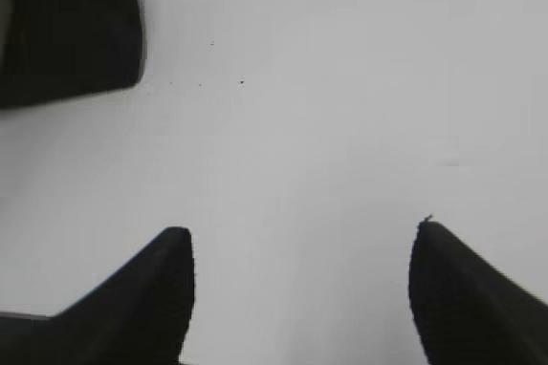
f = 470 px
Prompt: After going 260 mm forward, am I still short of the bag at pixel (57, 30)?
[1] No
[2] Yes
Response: [2]

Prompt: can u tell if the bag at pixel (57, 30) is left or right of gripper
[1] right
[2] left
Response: [2]

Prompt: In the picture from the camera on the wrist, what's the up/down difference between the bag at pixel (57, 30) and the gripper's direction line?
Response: up 10 mm

